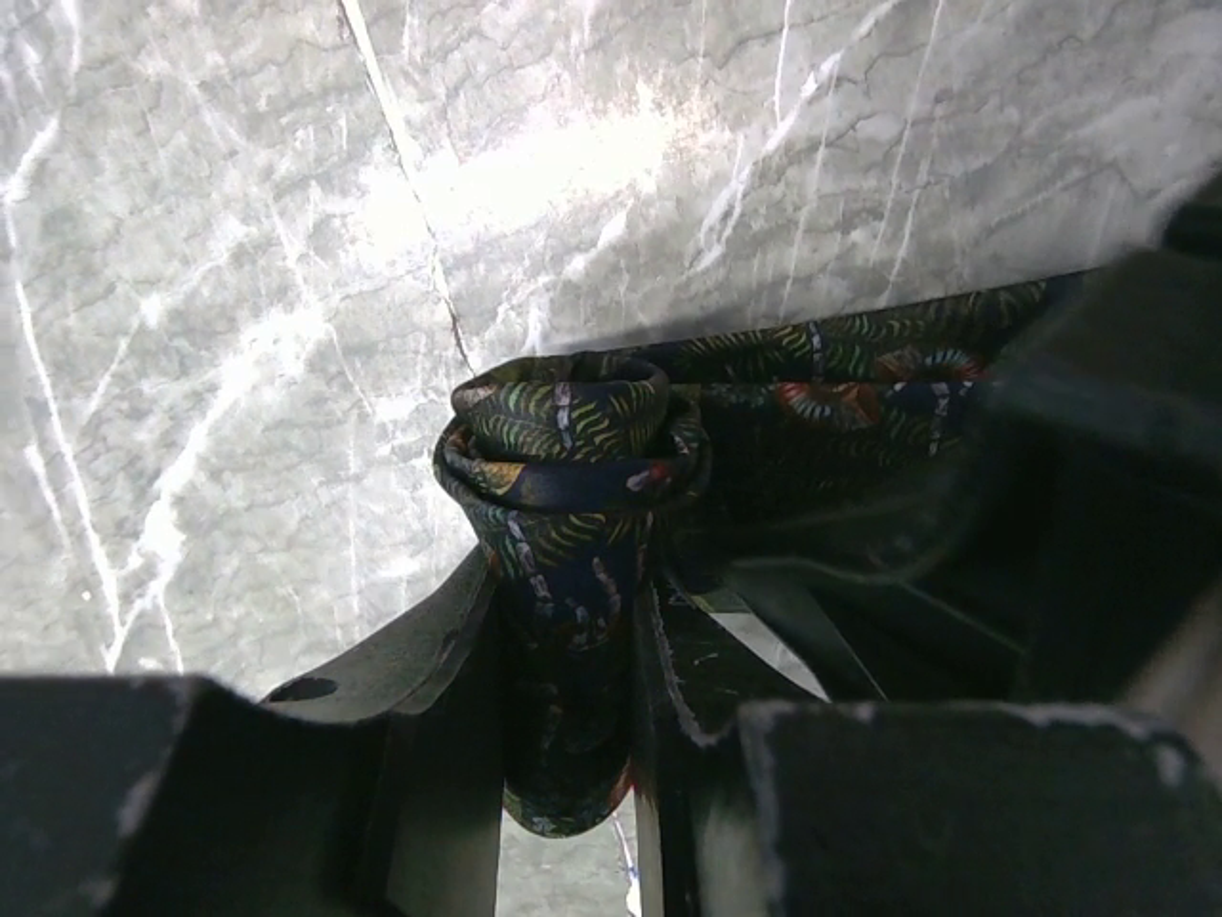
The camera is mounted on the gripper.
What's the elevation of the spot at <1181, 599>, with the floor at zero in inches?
4.0 inches
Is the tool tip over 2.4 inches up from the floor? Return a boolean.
false
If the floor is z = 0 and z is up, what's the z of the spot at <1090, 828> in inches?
5.1 inches
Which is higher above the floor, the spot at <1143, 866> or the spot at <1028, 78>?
the spot at <1143, 866>
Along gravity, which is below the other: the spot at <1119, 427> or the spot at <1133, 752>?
the spot at <1119, 427>
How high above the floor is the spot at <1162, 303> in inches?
3.6 inches
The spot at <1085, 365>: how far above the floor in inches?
3.9 inches
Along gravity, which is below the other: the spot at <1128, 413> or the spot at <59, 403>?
the spot at <59, 403>
